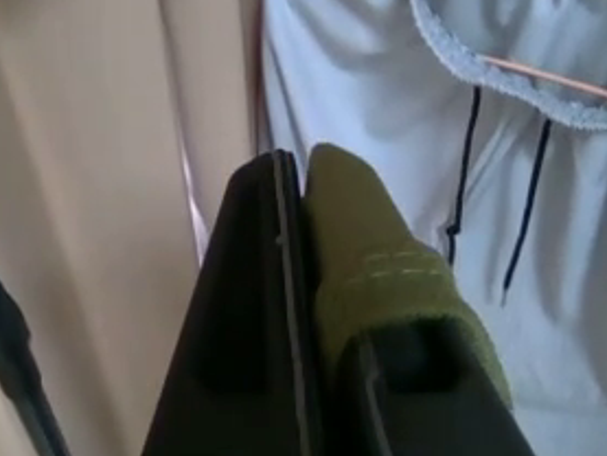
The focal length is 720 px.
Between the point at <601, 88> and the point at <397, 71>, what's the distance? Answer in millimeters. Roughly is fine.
approx. 133 millimetres
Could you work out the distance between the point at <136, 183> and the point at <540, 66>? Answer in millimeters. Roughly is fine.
approx. 334 millimetres
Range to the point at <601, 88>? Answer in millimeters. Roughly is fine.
approx. 428 millimetres
